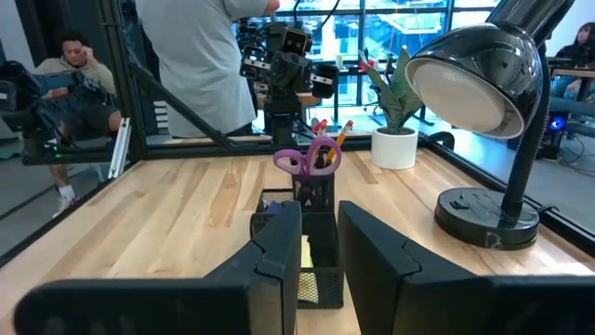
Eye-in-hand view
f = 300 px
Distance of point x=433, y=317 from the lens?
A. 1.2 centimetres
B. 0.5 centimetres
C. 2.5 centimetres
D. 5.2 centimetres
D. 5.2 centimetres
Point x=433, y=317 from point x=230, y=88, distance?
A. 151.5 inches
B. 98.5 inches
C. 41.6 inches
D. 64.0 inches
C. 41.6 inches
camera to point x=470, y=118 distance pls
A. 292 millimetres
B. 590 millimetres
A. 292 millimetres
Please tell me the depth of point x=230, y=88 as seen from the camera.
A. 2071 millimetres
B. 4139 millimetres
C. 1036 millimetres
C. 1036 millimetres
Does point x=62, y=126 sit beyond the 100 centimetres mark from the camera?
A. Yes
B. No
B. No
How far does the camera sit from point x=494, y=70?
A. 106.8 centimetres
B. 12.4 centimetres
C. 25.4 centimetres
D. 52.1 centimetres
C. 25.4 centimetres
